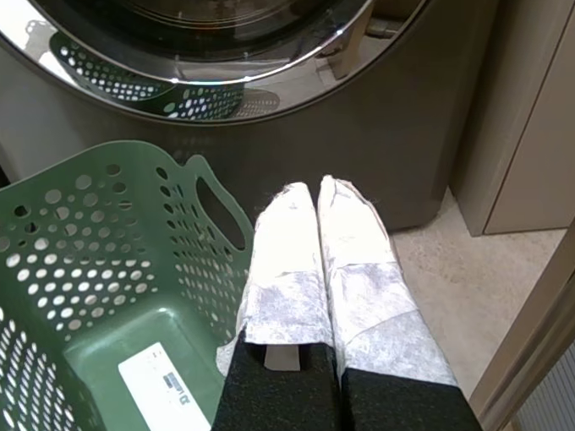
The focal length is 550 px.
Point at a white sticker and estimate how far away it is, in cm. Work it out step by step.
Pixel: (167, 400)
Endpoints: (140, 413), (186, 386)
Apparent span = √((186 − 140)² + (413 − 386)²) = 53 px
Physical span ≈ 6.9 cm
Distance = focal length × physical span ÷ apparent span = 550 × 6.9 ÷ 53 = 71.6 cm
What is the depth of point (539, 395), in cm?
52.1
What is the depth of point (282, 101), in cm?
64.9
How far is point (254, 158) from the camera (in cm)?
73.8
